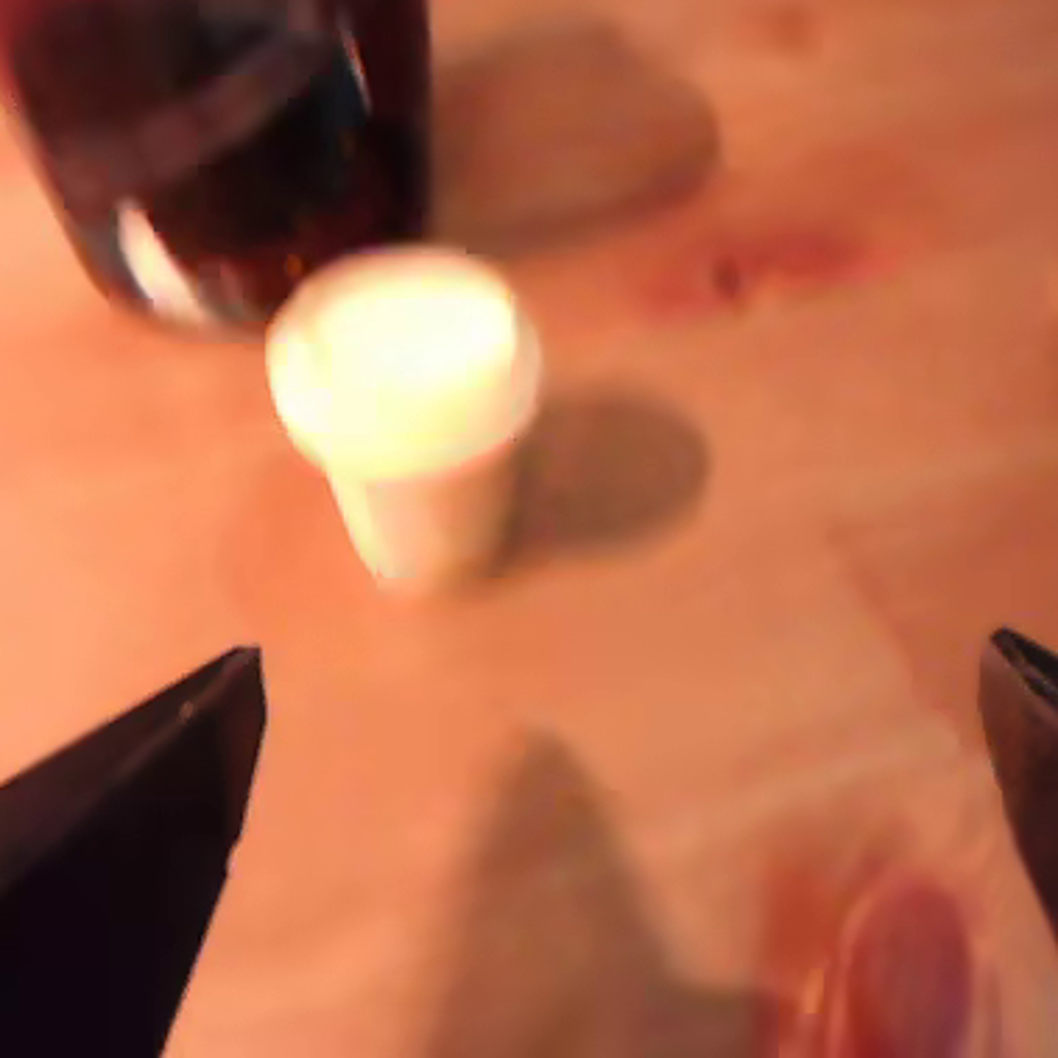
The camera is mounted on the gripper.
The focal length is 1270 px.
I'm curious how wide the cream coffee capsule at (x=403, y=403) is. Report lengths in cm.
3.4 cm
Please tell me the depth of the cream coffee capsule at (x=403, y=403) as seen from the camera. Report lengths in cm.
16.0 cm
